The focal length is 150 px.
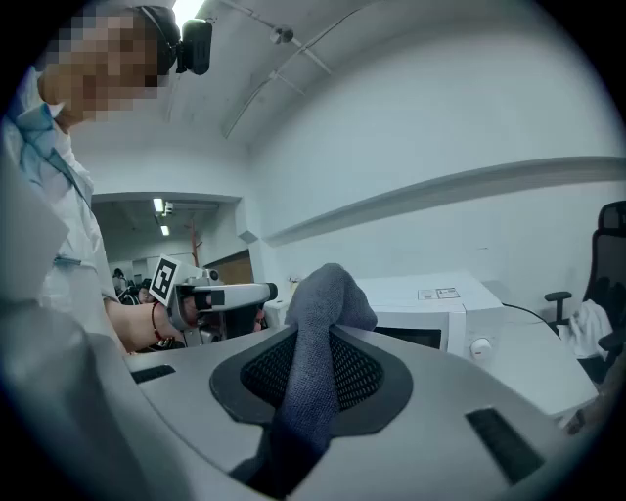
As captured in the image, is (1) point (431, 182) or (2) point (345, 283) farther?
(1) point (431, 182)

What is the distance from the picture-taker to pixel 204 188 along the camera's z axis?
1.598 metres

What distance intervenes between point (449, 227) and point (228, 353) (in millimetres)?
1273

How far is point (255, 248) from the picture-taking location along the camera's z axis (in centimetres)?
214.0

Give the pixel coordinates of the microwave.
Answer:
[440, 313]

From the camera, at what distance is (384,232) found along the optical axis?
1137 mm

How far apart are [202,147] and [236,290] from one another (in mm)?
2543

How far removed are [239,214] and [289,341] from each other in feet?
7.908

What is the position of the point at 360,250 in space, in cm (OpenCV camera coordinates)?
(41.6, -1.3, 129.4)

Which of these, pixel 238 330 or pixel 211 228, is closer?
pixel 238 330

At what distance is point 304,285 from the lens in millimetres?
122

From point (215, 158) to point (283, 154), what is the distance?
1057 mm

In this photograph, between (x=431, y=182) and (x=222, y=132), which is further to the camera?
(x=222, y=132)

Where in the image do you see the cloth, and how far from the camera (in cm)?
(318, 333), 9.5 cm

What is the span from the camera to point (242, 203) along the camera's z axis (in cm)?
202.8

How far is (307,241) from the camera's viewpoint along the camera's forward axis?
1.694m

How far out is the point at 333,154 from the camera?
3.934 feet

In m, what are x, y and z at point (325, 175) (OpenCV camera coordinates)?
(0.103, -0.716, 1.282)

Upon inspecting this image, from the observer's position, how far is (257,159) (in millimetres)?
1984
